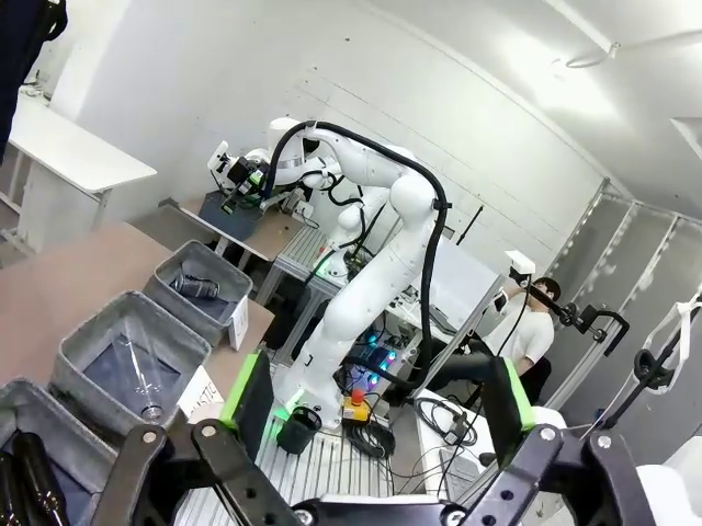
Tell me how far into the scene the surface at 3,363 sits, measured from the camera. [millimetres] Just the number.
566
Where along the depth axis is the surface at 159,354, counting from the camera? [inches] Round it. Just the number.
37
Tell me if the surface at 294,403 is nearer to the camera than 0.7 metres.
No.
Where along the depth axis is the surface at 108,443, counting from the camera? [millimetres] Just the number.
606
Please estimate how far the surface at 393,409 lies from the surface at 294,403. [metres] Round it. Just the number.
0.41
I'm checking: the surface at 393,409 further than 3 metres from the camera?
No.
